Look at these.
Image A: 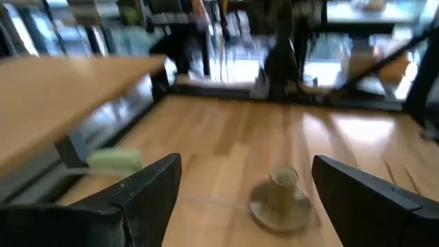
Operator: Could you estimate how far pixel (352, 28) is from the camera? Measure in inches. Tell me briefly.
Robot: The distance from the camera to pixel (352, 28) is 33.9 inches.
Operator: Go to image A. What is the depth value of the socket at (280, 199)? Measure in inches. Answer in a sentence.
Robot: Relative to the camera, the socket at (280, 199) sits at a depth of 13.2 inches.
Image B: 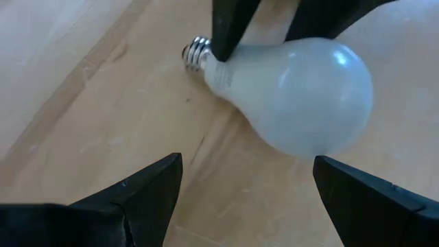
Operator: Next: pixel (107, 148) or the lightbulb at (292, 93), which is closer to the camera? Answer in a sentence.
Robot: Between the lightbulb at (292, 93) and pixel (107, 148), the nearer to the camera turns out to be the lightbulb at (292, 93).
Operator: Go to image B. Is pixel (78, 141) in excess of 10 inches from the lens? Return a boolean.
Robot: false
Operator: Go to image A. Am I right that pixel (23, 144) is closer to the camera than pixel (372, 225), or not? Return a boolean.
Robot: false
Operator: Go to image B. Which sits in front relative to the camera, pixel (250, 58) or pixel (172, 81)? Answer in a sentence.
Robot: Comparing pixel (250, 58) with pixel (172, 81), the nearer to the camera is pixel (250, 58).
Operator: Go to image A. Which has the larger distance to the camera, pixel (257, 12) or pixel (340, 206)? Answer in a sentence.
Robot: Measured from the camera, the farther of pixel (257, 12) and pixel (340, 206) is pixel (257, 12).
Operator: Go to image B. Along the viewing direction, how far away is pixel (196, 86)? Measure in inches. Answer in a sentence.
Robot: The distance between the camera and pixel (196, 86) comes out to 6.2 inches.
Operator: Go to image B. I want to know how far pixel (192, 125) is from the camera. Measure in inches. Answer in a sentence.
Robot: From where the picture was taken, pixel (192, 125) is about 5.8 inches away.
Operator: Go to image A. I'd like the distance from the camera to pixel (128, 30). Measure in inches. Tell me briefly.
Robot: Along the camera's viewing axis, pixel (128, 30) is 100.4 inches out.
